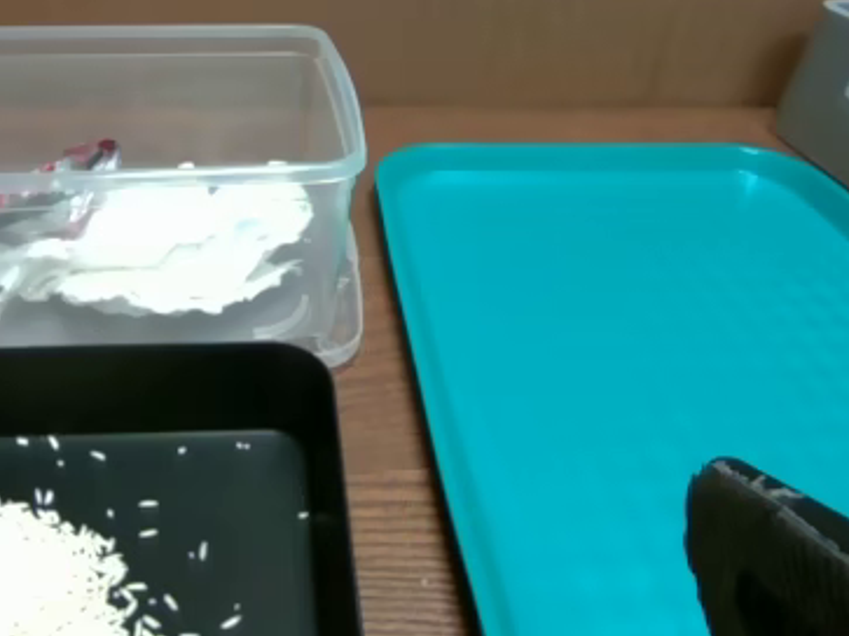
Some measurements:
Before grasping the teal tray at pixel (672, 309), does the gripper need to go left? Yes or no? No
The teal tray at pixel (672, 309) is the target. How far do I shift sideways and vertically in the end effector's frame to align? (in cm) 17.8 cm to the right, 14.3 cm down.
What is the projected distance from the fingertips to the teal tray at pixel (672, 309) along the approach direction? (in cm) Approx. 26.4 cm.
